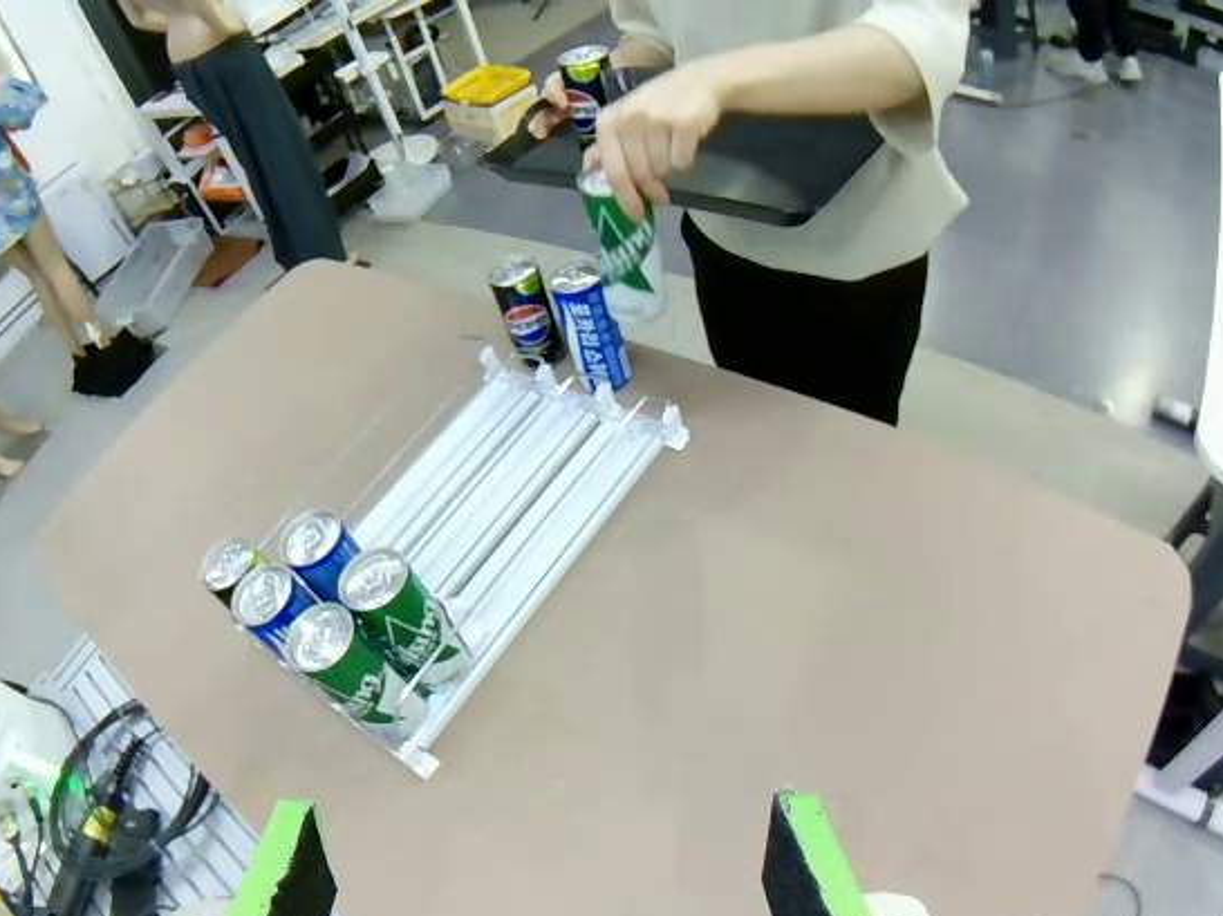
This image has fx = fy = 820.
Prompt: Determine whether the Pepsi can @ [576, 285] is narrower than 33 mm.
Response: Nope.

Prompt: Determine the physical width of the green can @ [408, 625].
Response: 54 mm.

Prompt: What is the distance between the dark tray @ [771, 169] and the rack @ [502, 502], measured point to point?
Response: 387 mm.

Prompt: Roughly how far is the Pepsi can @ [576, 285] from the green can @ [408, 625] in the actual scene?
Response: 340 mm.

